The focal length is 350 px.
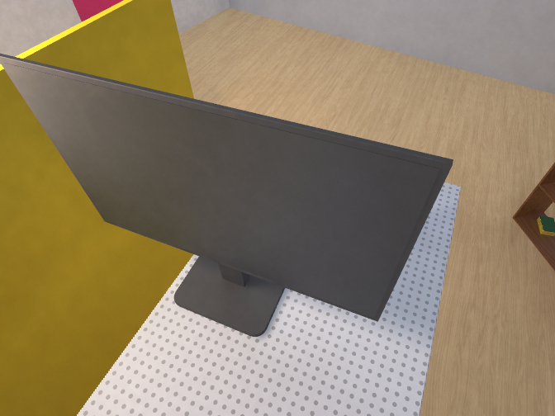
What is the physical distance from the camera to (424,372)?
2.168 feet

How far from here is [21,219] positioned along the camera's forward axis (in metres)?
0.770

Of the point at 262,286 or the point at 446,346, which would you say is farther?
the point at 446,346

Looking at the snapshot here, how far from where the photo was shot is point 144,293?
1283mm

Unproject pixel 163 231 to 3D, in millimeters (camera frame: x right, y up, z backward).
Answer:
(-228, -47, -709)

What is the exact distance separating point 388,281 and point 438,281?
0.330 metres

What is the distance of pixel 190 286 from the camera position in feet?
2.567

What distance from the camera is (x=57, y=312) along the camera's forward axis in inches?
37.09

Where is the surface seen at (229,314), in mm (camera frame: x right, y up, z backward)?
(-101, -224, -737)

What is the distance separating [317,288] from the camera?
2.054ft

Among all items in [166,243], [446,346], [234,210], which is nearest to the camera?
[234,210]

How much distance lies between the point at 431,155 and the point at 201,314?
57.6 centimetres

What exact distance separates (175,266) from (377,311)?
1013 mm

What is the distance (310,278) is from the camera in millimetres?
610

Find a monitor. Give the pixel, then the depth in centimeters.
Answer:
[239,193], 51.0 centimeters

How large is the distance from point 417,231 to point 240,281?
0.444 metres

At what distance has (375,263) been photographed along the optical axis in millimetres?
502

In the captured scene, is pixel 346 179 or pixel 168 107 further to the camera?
pixel 168 107
